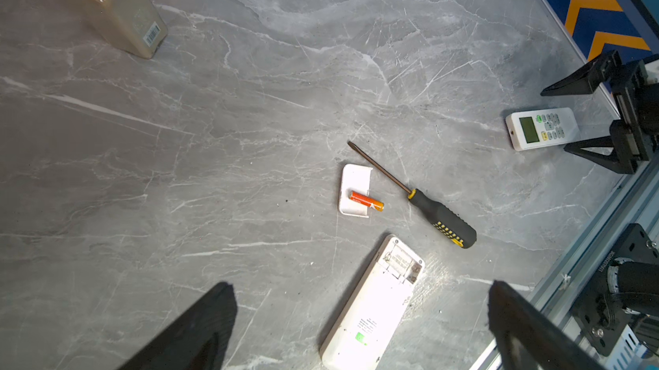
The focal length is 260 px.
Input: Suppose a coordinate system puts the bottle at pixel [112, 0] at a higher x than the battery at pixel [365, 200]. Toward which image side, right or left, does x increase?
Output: Left
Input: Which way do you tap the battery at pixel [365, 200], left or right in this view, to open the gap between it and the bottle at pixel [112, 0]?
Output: Right
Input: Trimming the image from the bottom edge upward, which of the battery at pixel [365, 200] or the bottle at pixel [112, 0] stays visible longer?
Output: The bottle
